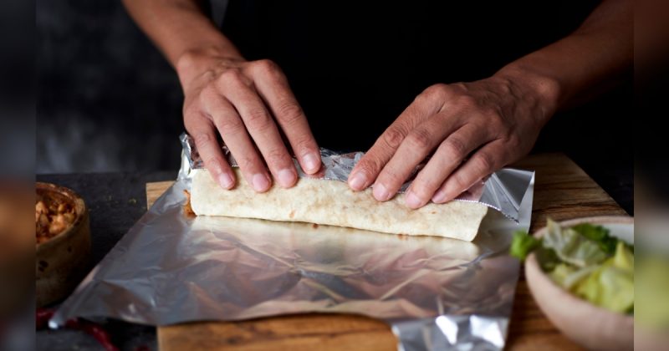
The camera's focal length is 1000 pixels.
Check whether the distance from the camera to the clay bowl at pixel column 62, row 250 is below 60 in. -> Yes
Order the rolled tortilla at pixel column 336, row 206 and pixel column 78, row 301 by distance to the camera: which is closest? -> Pixel column 78, row 301
Which object has the greater depth, pixel column 307, row 302 or pixel column 330, row 10? -> Pixel column 330, row 10
Give me the depth of pixel column 259, row 51. (Unit: inches) -> 38.0 in
How far does the rolled tortilla at pixel column 336, row 206 sit from the clay bowl at pixel column 62, row 250? (Unit: inches) -> 8.0 in
